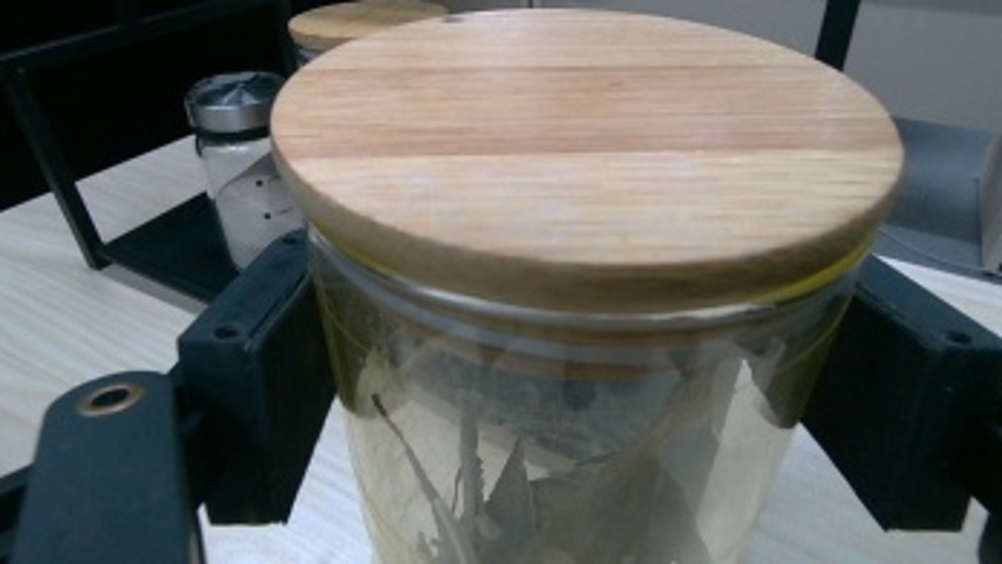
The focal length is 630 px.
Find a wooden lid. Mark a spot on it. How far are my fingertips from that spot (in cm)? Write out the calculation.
Where the fingertips would meet: at (546, 267), depth ≈ 11.2 cm
Wooden lid: at (560, 159), depth ≈ 6.2 cm
Ahead = object depth - fingertip depth = 6.2 - 11.2 = -5.0 cm
Right of the fingertips ≈ -0.3 cm
Down from the fingertips ≈ -1.4 cm
Distance = √(ahead² + right² + down²) = √((-5.0)² + (-0.3)² + (-1.4)²) = 5.2 cm
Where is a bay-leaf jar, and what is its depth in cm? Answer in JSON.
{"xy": [594, 182], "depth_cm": 5.8}
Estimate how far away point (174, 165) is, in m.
0.521
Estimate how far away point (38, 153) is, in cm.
35.1
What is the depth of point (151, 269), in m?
0.373
